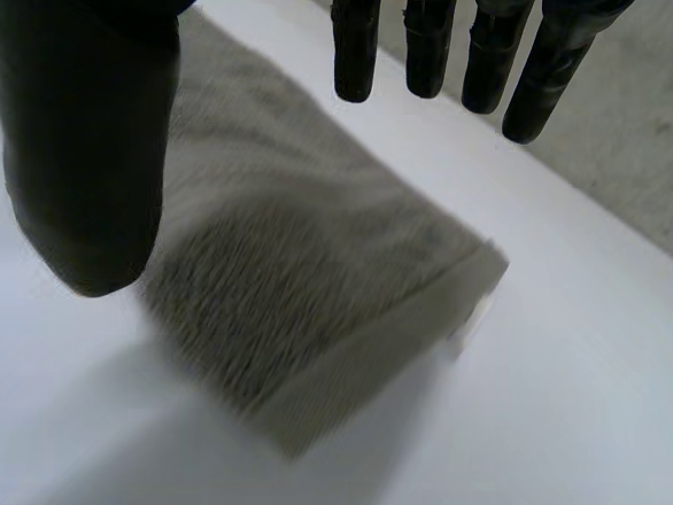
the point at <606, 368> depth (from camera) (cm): 28.8
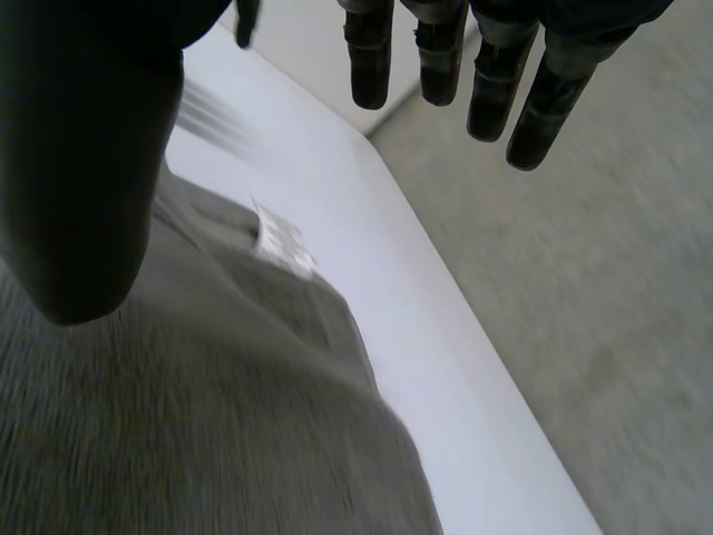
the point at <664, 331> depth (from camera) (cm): 50.3
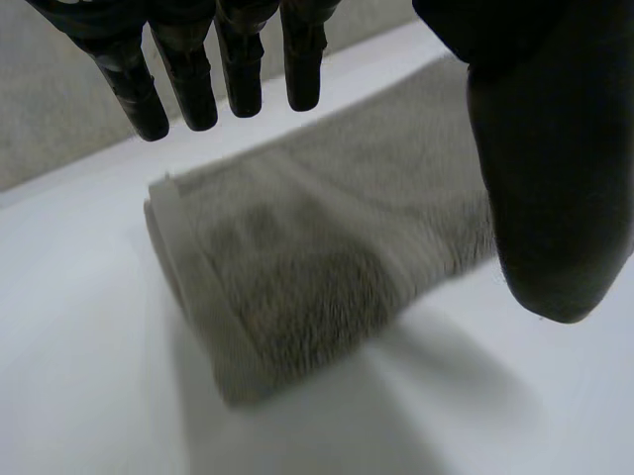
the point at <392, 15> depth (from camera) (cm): 67.7
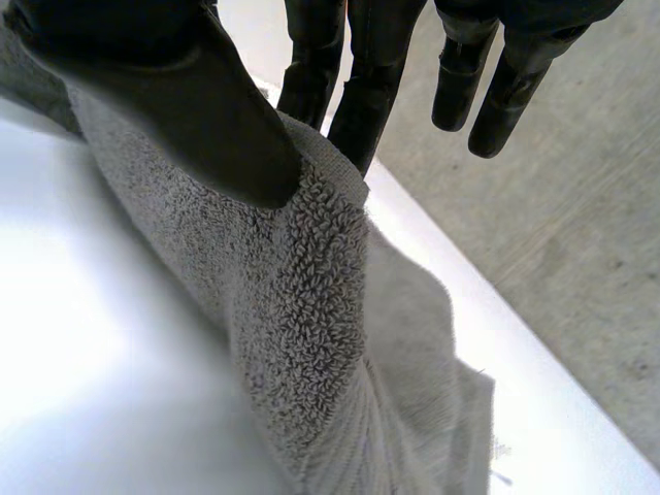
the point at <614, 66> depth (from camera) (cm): 59.4
